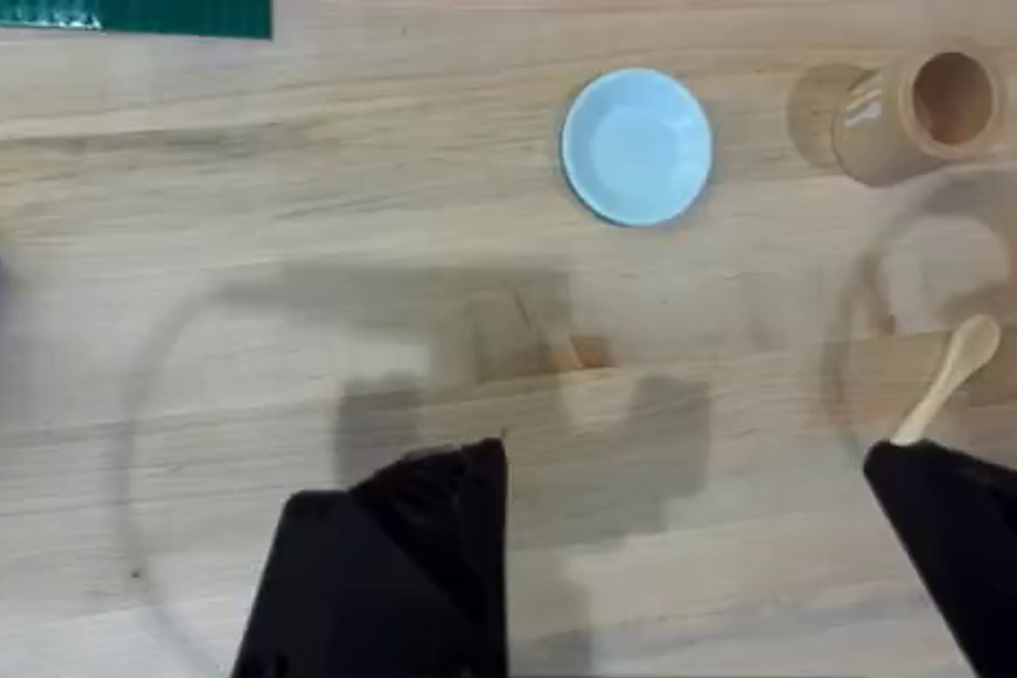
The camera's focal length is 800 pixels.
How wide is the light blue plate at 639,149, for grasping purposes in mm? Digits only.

80

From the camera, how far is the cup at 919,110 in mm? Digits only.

416

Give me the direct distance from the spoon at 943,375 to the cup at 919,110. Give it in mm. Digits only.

144

